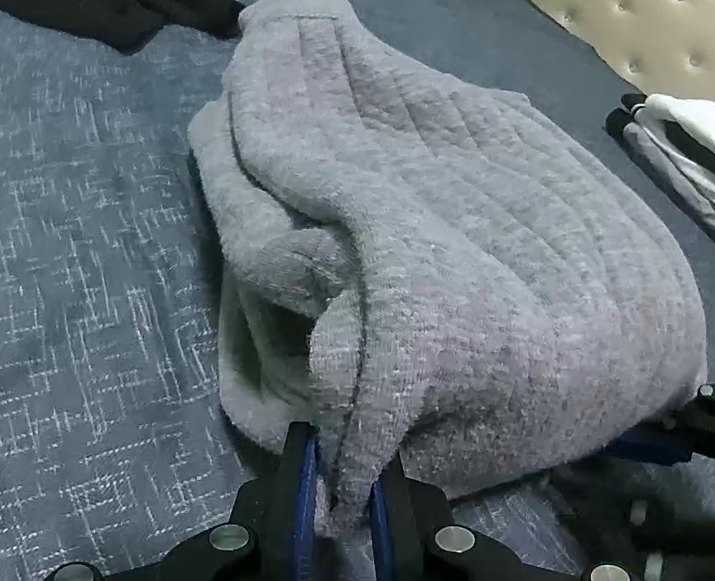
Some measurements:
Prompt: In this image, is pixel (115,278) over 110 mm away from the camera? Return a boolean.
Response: True

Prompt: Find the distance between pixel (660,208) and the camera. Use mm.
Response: 547 mm

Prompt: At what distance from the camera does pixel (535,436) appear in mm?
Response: 142 mm

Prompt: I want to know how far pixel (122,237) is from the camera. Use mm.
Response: 213 mm

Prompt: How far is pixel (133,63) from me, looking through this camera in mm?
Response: 316 mm

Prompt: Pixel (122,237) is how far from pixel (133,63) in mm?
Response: 182 mm

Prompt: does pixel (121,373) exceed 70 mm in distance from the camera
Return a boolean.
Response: True

